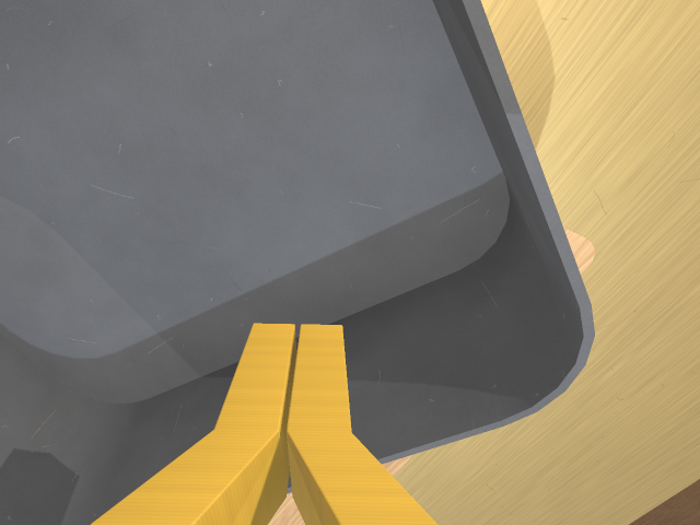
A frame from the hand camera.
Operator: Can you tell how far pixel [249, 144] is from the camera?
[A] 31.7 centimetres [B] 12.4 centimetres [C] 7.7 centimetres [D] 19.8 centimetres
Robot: D
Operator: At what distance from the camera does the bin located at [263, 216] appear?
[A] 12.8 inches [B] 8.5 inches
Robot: B
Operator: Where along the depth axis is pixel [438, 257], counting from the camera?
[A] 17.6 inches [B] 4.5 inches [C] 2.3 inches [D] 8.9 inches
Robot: D
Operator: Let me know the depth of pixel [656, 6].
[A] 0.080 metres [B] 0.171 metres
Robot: B
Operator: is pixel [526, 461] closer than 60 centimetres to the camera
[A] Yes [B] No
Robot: A
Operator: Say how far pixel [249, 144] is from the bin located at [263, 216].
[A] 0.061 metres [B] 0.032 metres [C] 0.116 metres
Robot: B
